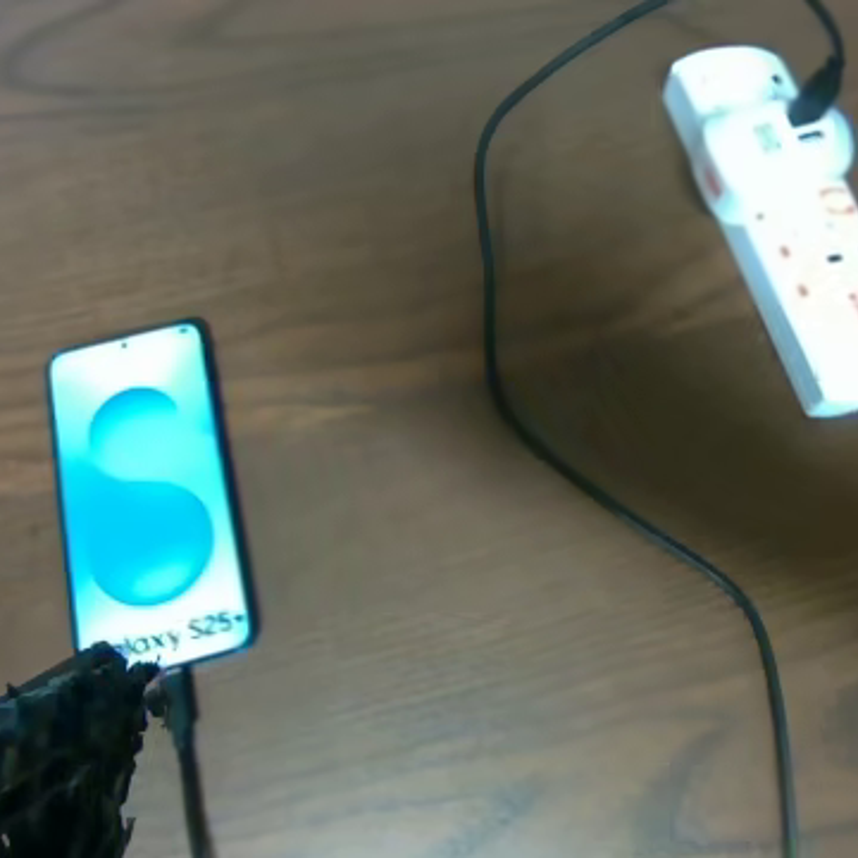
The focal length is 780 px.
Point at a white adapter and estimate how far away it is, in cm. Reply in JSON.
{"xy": [847, 332], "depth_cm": 36.3}
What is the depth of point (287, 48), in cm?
44.0
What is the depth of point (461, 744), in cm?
32.8
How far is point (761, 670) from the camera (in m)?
0.340
